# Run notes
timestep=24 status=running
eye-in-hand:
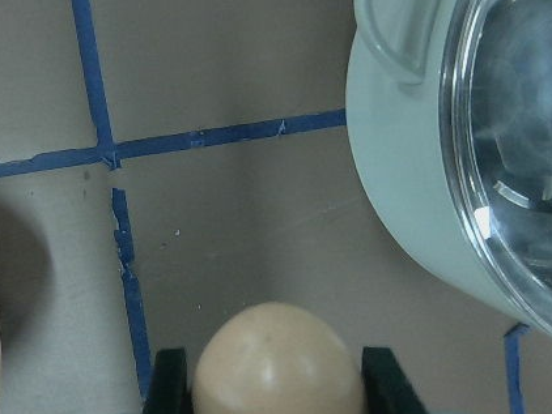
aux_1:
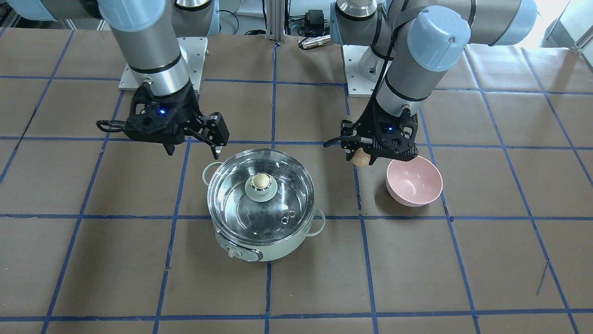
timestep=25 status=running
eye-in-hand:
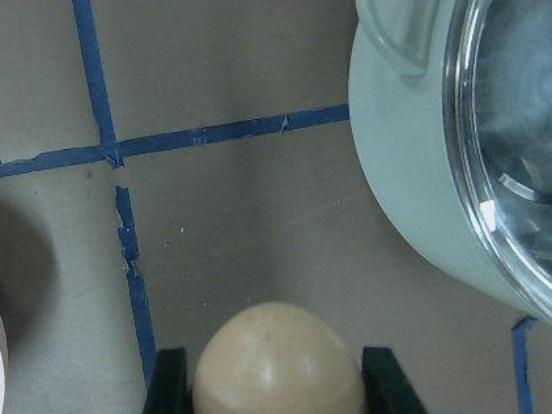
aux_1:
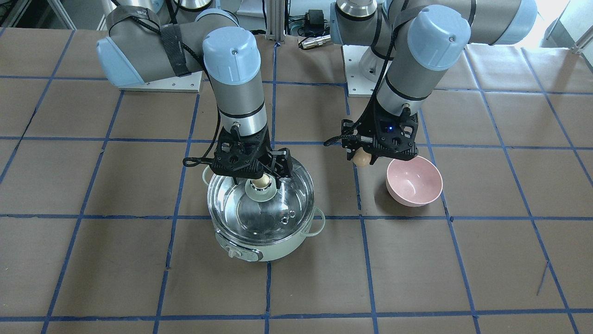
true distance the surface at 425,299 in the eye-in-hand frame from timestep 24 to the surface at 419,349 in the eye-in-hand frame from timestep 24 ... 3 cm
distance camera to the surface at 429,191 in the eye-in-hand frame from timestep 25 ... 29 cm
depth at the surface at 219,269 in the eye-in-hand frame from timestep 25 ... 37 cm
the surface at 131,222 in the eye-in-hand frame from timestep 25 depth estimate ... 35 cm
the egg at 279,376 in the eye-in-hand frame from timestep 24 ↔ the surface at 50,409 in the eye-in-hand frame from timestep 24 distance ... 28 cm
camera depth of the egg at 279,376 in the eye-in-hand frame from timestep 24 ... 14 cm
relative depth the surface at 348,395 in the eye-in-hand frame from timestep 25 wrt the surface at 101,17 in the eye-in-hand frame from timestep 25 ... -18 cm
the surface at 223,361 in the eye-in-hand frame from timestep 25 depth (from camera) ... 15 cm
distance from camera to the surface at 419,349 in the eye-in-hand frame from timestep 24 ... 41 cm
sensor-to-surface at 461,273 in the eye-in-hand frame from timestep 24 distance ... 30 cm
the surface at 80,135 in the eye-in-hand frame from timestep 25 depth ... 34 cm
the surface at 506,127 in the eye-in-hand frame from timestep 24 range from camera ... 34 cm
